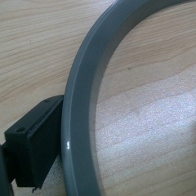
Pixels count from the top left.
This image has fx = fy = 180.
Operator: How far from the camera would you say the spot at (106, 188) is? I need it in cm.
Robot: 9.0
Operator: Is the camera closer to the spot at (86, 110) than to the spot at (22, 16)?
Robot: Yes.
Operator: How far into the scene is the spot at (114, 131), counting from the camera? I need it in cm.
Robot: 10.3
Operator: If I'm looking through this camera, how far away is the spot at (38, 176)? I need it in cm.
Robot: 7.0
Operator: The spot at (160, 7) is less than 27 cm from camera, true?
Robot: Yes.
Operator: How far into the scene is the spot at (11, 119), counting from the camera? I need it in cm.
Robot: 11.4
